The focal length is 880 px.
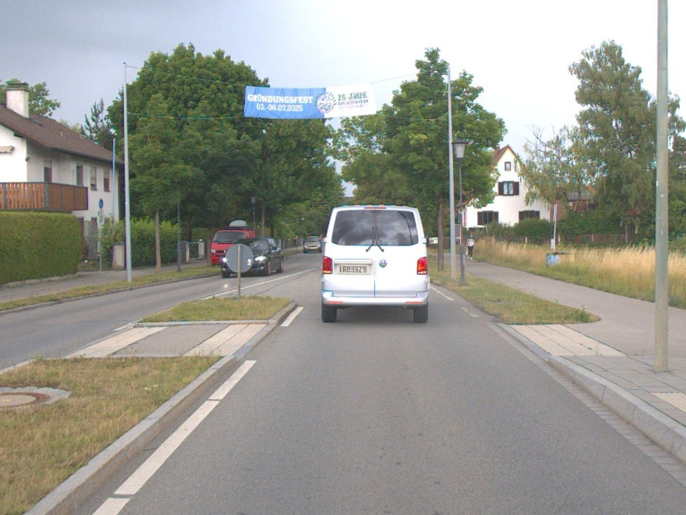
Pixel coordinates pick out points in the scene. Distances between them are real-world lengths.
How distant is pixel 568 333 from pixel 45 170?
3763 centimetres

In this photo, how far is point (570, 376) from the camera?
376 inches

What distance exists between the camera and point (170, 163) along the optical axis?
3315cm

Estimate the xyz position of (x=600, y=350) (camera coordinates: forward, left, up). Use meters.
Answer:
(11.23, -3.30, -1.14)

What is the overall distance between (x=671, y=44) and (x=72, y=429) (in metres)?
6.75

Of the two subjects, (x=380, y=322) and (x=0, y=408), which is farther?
(x=380, y=322)

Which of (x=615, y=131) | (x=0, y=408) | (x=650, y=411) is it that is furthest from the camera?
(x=615, y=131)

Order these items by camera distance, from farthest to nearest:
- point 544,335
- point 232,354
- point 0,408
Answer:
point 544,335, point 232,354, point 0,408

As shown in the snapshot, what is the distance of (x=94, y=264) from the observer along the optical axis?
43298mm

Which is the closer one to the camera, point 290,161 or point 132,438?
point 132,438

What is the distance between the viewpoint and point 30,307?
20.4 meters

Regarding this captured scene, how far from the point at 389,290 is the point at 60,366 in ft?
19.3

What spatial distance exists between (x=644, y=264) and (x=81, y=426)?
20277mm

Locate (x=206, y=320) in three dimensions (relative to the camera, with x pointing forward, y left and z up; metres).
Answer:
(15.06, 2.30, -1.01)

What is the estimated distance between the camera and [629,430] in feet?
22.6

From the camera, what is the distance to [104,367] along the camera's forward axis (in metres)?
10.0

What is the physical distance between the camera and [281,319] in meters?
15.4

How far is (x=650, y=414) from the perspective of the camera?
6.86 m

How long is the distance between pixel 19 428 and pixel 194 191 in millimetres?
27704

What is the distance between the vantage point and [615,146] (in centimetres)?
7672

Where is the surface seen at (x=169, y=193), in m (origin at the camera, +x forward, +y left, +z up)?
(33.23, 6.46, 2.29)

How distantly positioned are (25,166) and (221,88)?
50.7 feet
